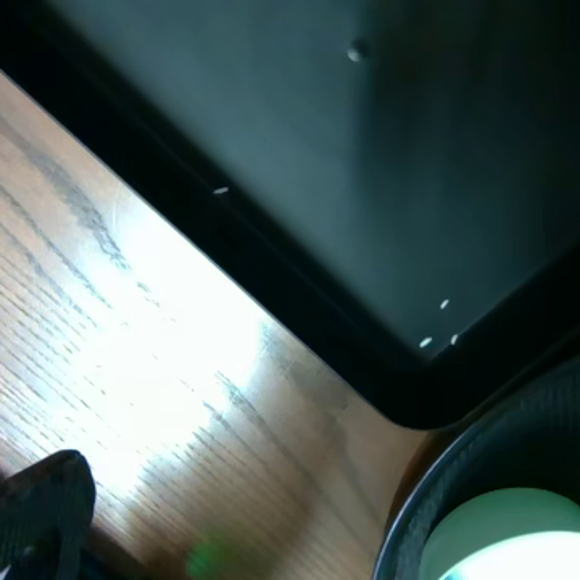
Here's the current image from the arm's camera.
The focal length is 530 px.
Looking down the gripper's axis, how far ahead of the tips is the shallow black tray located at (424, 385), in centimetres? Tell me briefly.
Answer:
Still 13.6cm.
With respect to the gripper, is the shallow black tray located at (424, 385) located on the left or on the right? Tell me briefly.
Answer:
For the shallow black tray located at (424, 385), it's right.
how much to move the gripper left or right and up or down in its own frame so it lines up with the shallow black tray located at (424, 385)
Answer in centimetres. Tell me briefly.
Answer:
It's 3.9cm right and 7.9cm down.
